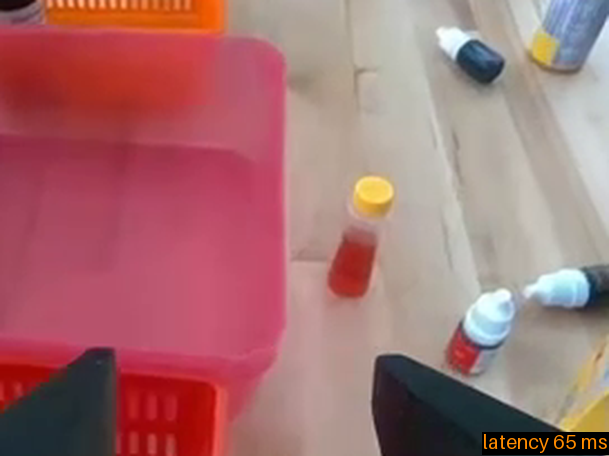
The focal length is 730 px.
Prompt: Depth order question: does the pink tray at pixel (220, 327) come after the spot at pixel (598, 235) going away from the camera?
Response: no

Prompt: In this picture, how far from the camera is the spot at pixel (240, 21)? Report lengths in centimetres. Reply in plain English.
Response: The spot at pixel (240, 21) is at a depth of 49.1 cm.

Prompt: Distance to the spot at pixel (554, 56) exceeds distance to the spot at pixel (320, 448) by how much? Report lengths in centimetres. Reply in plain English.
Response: The depth offset of the spot at pixel (554, 56) relative to the spot at pixel (320, 448) is 18.3 cm.

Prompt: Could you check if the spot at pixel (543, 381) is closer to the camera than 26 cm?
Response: no

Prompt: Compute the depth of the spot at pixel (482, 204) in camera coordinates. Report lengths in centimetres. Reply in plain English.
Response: The camera's distance to the spot at pixel (482, 204) comes out to 40.4 cm.

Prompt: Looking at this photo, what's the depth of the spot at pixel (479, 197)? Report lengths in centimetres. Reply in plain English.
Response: By my estimate, the spot at pixel (479, 197) is 40.8 cm from the camera.

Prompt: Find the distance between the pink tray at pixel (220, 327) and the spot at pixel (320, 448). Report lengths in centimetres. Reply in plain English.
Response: The 3D distance between the pink tray at pixel (220, 327) and the spot at pixel (320, 448) comes to 7.0 cm.

